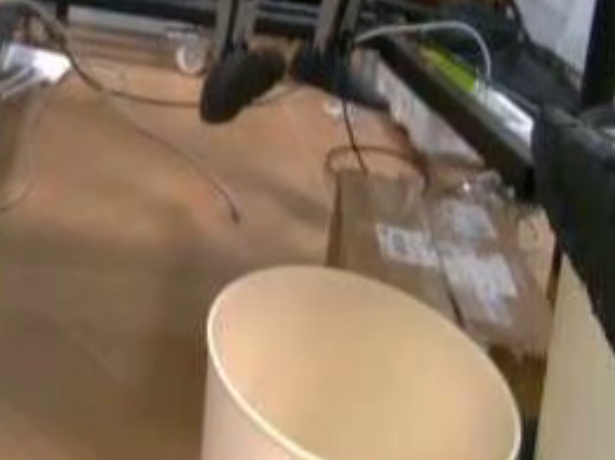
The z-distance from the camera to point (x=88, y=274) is 112.4cm.
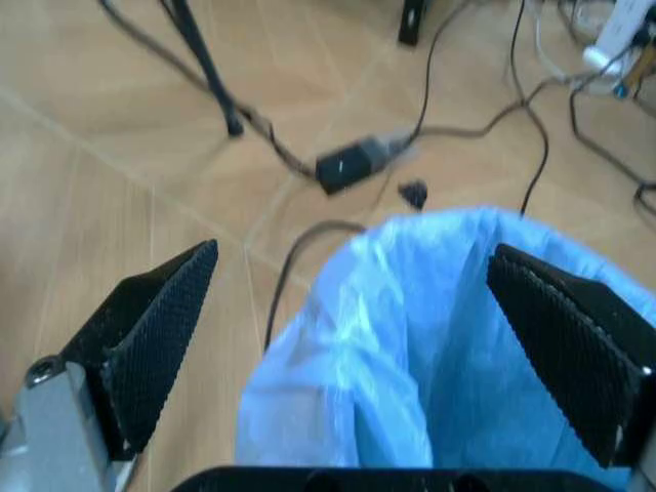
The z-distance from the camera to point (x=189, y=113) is 70.5cm.
